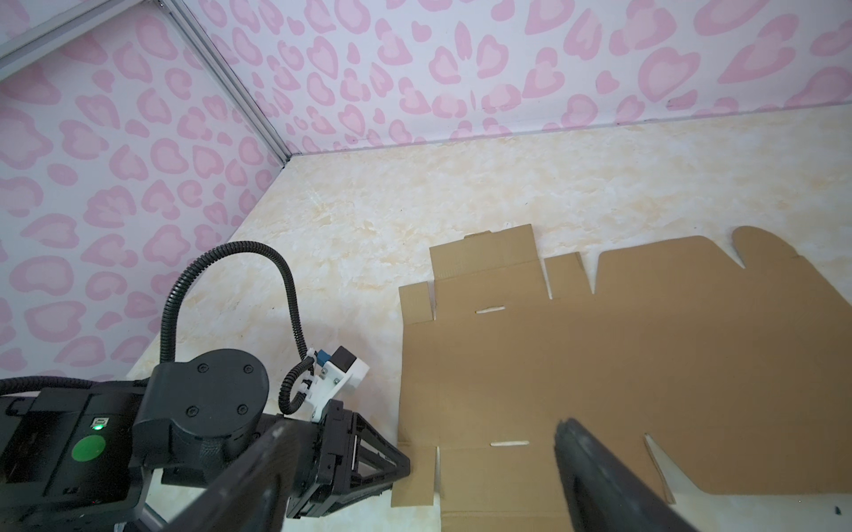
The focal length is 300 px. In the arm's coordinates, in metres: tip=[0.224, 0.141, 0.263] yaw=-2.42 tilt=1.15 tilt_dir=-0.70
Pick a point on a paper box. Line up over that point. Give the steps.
Paper box: at (598, 359)
Where the gripper would land: (509, 487)
Gap right in the picture ≈ 0.114 m
Gap up in the picture ≈ 0.104 m
Picture right, in the arm's axes = (cos(yaw), sin(yaw)) = (cos(-2.42), sin(-2.42)) = (-0.751, -0.661)
Picture up, in the arm's axes = (-sin(yaw), cos(yaw)) = (0.661, -0.751)
Move = gap right × picture right + gap up × picture up = 0.114 × (-0.751, -0.661) + 0.104 × (0.661, -0.751) = (-0.017, -0.153) m
Goal = tip + move = (0.224, 0.141) + (-0.017, -0.153) = (0.207, -0.012) m
Distance to move = √((-0.017)² + (-0.153)²) = 0.154 m
Lined up before the move (within 0.02 m)? 0.154 ≥ 0.02, so no
